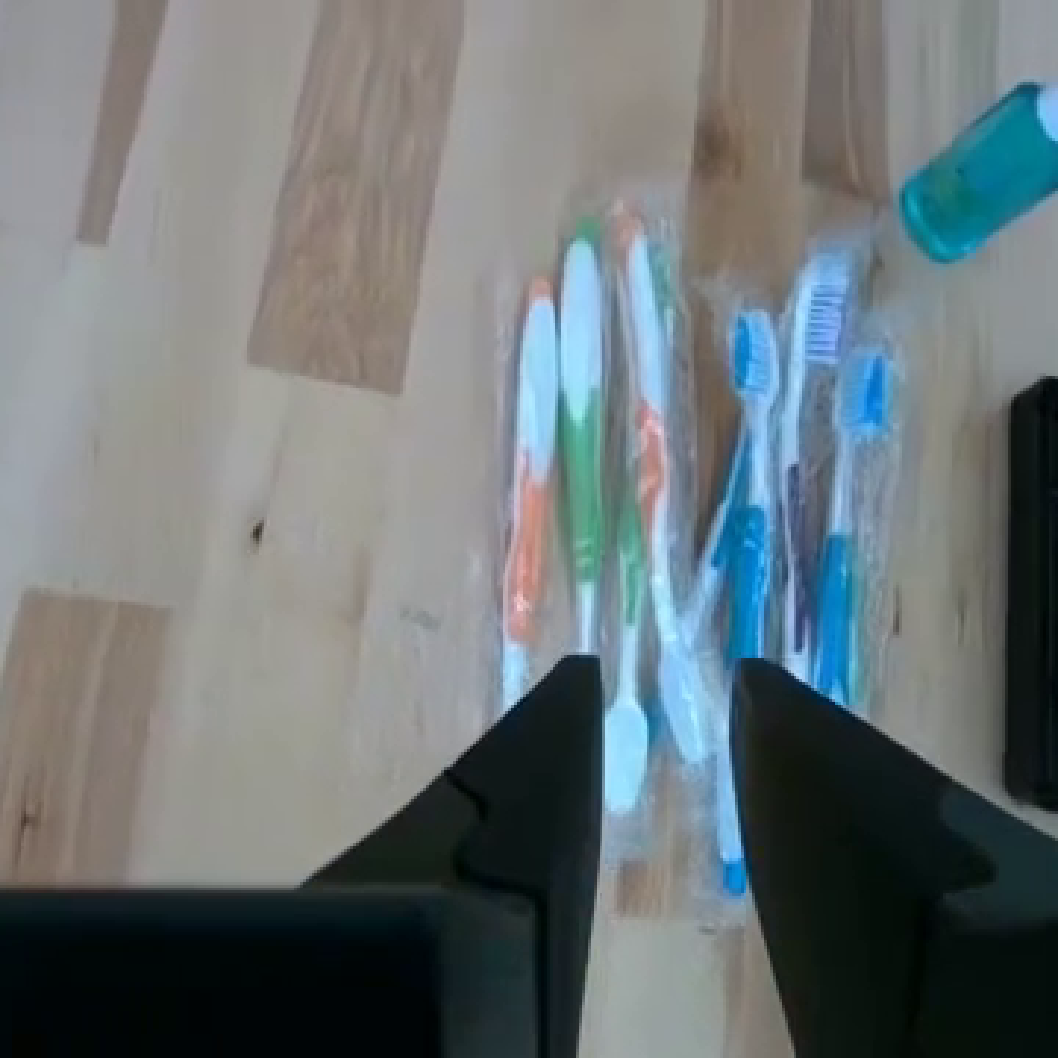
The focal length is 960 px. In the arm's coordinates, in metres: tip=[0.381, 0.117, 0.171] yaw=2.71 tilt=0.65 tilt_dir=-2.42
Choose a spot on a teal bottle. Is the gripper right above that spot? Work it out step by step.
Teal bottle: at (1009, 160)
Spot straight below the gripper: (429, 726)
Offset right in the picture ≈ 0.179 m
Offset up in the picture ≈ 0.186 m
Picture right, in the arm's axes = (cos(yaw), sin(yaw)) = (cos(2.71), sin(2.71)) = (-0.908, 0.418)
Picture up, in the arm's axes = (-sin(yaw), cos(yaw)) = (-0.418, -0.908)
Move = offset right · picture right + offset up · picture up = 0.179 · (-0.908, 0.418) + 0.186 · (-0.418, -0.908) = (-0.240, -0.094) m
New position = tip + move = (0.381, 0.117) + (-0.240, -0.094) = (0.141, 0.023) m
Distance to move = √((-0.240)² + (-0.094)²) = 0.258 m
Lined up (within 0.02 m)? 0.258 ≥ 0.02, so no
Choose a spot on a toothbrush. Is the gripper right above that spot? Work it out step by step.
Toothbrush: at (539, 318)
Spot straight below the gripper: (429, 726)
Offset right in the picture ≈ 0.030 m
Offset up in the picture ≈ 0.129 m
Picture right, in the arm's axes = (cos(yaw), sin(yaw)) = (cos(2.71), sin(2.71)) = (-0.908, 0.418)
Picture up, in the arm's axes = (-sin(yaw), cos(yaw)) = (-0.418, -0.908)
Move = offset right · picture right + offset up · picture up = 0.030 · (-0.908, 0.418) + 0.129 · (-0.418, -0.908) = (-0.081, -0.105) m
New position = tip + move = (0.381, 0.117) + (-0.081, -0.105) = (0.300, 0.012) m
Distance to move = √((-0.081)² + (-0.105)²) = 0.133 m
Lined up (within 0.02 m)? 0.133 ≥ 0.02, so no
